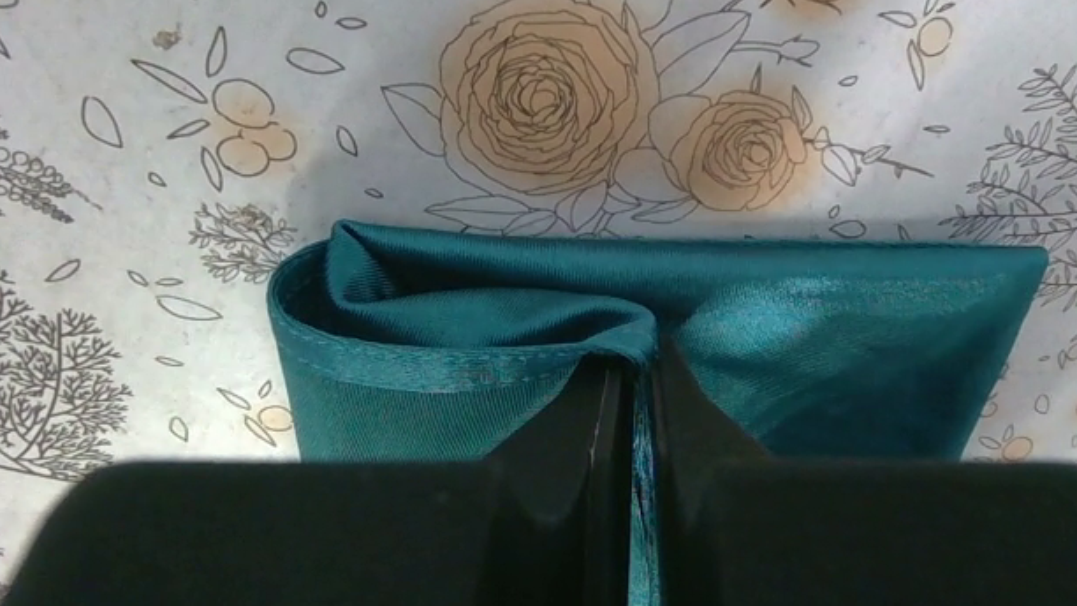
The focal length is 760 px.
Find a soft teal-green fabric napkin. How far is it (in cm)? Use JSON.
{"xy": [845, 340], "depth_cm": 17.3}
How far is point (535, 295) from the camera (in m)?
0.147
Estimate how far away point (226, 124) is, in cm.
12.9
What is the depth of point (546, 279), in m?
0.152
